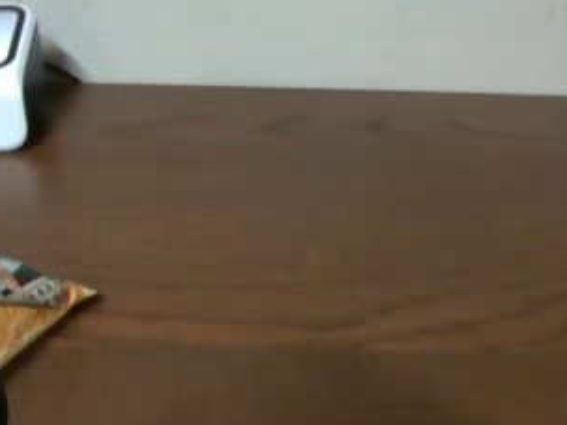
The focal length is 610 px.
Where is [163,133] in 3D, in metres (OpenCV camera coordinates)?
(-0.101, -0.067, 0.511)

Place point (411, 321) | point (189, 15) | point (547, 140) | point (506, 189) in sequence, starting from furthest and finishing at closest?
point (189, 15) → point (547, 140) → point (506, 189) → point (411, 321)

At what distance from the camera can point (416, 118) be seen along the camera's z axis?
0.54 m

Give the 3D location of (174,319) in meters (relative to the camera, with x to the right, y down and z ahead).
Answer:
(-0.059, 0.058, 0.334)

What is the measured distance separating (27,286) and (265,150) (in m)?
0.23

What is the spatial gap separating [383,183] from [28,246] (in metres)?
0.25

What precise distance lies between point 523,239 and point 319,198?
0.14 meters

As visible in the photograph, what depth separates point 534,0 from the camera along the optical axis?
0.54m

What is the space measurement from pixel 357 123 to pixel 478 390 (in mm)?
288

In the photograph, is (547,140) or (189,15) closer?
(547,140)

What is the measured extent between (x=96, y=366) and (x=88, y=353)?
0.01 meters

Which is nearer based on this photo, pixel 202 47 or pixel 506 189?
pixel 506 189

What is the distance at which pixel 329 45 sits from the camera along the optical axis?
56.7 centimetres

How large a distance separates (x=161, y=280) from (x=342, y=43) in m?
0.32

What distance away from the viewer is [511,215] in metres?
0.42

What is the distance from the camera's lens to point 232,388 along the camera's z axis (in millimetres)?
296

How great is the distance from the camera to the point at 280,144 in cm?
49.9

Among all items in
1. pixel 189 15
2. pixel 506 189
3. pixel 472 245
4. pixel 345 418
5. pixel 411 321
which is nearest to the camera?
pixel 345 418

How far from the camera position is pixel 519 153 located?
19.41 inches

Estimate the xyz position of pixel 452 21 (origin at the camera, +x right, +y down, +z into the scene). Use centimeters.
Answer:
(15.8, -17.8, 55.1)

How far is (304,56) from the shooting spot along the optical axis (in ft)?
1.89

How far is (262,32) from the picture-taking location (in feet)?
1.84

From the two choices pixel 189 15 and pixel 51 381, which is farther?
pixel 189 15
